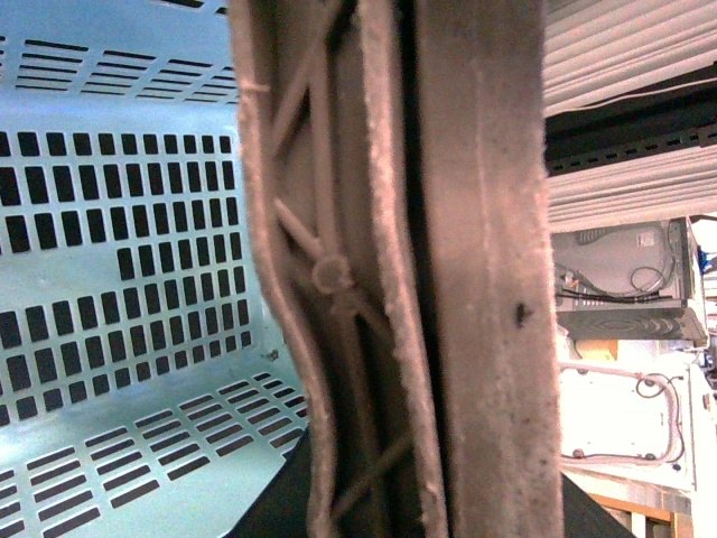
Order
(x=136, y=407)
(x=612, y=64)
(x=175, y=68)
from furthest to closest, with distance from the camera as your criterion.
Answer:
(x=612, y=64), (x=136, y=407), (x=175, y=68)

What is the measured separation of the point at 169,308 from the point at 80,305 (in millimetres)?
55

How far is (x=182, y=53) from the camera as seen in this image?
207 mm

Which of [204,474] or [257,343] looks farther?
[257,343]

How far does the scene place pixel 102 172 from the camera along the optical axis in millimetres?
269

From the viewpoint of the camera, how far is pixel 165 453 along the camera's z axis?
267mm

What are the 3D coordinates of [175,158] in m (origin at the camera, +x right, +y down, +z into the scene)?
(-0.122, -0.077, 0.298)

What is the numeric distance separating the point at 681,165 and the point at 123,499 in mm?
790

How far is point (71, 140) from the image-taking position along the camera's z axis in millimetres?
254

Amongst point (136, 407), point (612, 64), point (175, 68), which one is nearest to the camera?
point (175, 68)

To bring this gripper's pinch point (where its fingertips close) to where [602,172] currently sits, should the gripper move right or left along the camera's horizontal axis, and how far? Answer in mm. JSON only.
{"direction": "right", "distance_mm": 357}

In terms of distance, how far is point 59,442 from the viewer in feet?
0.883

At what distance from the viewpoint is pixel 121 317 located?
11.44 inches

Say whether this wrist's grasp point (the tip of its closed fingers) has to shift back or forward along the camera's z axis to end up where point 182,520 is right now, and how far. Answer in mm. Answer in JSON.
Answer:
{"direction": "forward", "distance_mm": 124}

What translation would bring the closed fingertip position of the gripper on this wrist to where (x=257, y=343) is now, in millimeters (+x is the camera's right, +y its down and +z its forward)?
(-90, 35, 259)

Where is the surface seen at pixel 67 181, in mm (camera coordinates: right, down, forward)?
(-169, -54, 258)

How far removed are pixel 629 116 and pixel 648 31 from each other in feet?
0.437

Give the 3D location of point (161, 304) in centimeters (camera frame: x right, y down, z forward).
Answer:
(-13.5, 2.1, 30.7)

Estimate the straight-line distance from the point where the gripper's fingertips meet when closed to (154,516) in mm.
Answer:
195

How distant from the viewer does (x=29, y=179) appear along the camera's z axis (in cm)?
24.7

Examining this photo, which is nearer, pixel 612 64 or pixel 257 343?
pixel 257 343

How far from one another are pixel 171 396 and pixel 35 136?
18.2 centimetres

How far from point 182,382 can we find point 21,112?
7.53 inches

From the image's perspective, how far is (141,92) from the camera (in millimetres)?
249

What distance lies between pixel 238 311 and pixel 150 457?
12.1 centimetres

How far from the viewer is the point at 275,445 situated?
0.917 ft

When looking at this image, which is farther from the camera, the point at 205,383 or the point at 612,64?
the point at 612,64
